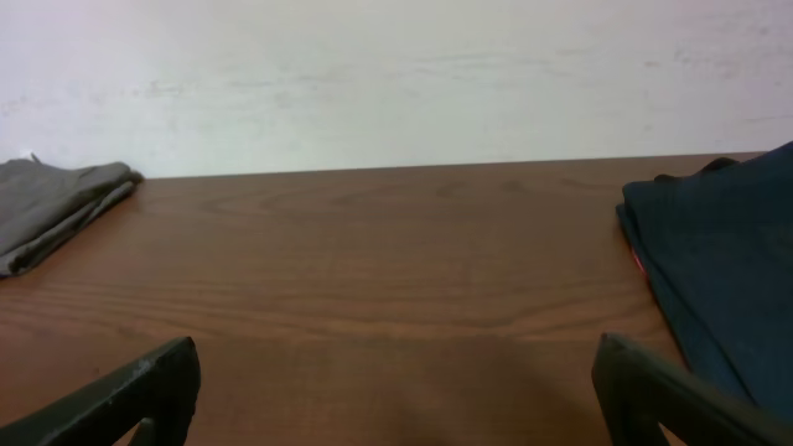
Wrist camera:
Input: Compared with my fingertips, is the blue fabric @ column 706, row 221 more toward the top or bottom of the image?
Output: top
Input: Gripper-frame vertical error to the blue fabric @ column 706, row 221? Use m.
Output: 0.087 meters down
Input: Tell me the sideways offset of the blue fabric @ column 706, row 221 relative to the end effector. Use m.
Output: 0.300 meters right
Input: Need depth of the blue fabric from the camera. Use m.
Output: 0.382 meters
